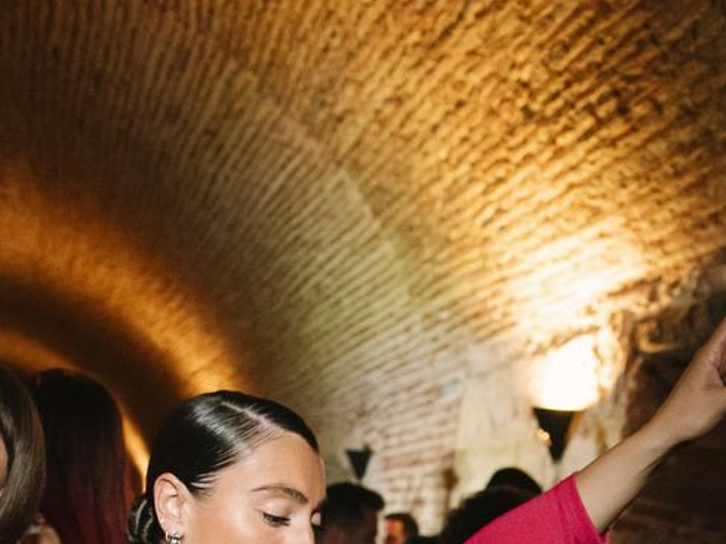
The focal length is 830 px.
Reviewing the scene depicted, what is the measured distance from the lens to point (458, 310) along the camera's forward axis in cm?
568

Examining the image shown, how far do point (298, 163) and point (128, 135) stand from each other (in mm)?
1873

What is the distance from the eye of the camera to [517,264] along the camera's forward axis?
195 inches

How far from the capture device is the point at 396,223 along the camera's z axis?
571 cm

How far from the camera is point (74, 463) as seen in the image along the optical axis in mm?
2497

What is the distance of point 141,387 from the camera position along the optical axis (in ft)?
40.7

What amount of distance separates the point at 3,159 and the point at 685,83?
6553 mm

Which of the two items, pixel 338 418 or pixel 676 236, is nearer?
pixel 676 236

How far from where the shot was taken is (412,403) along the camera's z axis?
21.6 feet

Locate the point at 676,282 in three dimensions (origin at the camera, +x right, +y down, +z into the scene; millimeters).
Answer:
(1527, 51, 4046)

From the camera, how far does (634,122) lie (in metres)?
3.85

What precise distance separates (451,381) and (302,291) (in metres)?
1.80

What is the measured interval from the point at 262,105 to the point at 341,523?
3042 mm

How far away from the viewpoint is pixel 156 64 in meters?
6.17

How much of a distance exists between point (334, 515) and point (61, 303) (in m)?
8.31

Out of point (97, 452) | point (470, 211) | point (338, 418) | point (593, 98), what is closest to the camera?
point (97, 452)

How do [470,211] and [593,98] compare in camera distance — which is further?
[470,211]

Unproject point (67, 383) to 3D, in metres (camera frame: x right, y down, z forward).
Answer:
(-0.95, 0.36, 2.63)

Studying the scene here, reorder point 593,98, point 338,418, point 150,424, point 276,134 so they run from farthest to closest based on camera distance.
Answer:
point 150,424, point 338,418, point 276,134, point 593,98

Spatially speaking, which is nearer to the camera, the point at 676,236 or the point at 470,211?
the point at 676,236

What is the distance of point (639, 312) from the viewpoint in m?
4.24

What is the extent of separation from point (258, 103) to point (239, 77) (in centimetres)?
22

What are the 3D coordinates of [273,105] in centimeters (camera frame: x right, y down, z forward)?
(-63, -116, 583)
